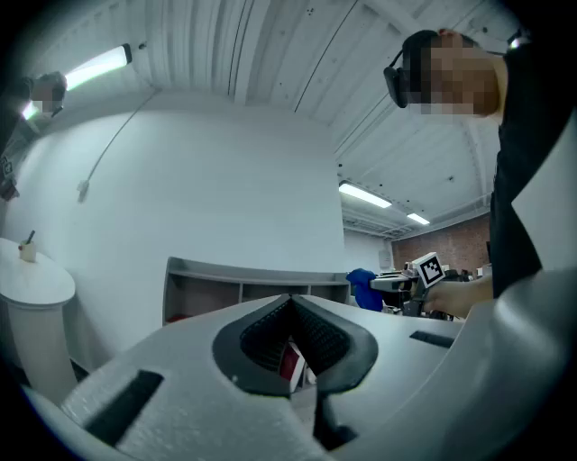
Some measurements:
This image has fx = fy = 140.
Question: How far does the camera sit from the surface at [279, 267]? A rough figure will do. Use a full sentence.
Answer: The surface at [279, 267] is at a depth of 0.72 meters.

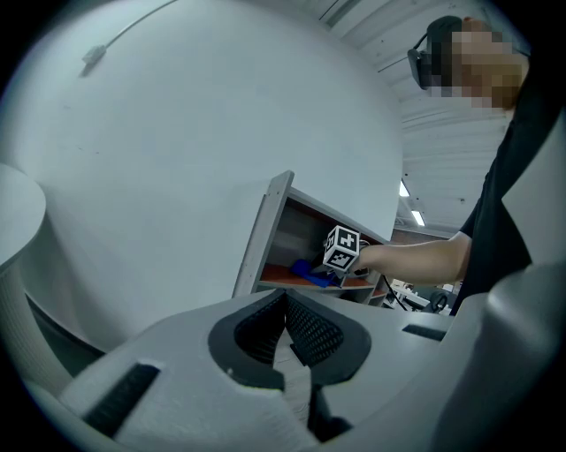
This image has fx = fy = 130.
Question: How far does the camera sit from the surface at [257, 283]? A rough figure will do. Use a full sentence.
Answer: The surface at [257, 283] is at a depth of 0.29 meters.

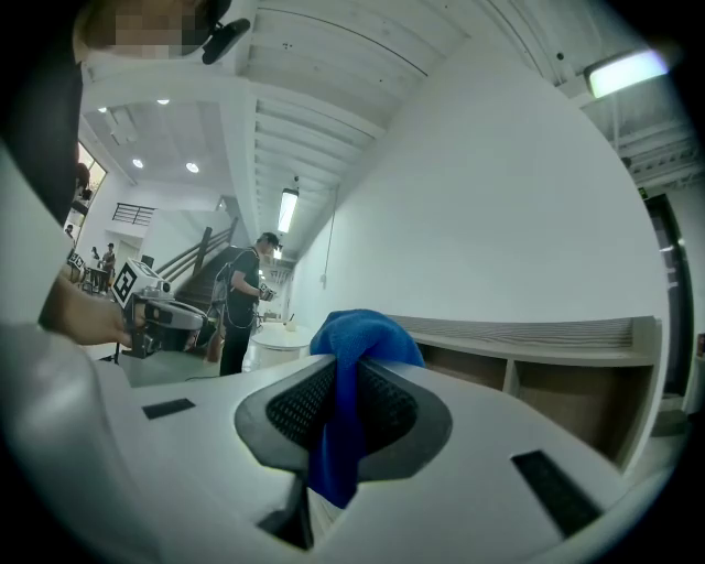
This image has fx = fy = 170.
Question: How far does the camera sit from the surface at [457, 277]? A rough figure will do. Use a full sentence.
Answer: The surface at [457, 277] is at a depth of 0.46 meters.

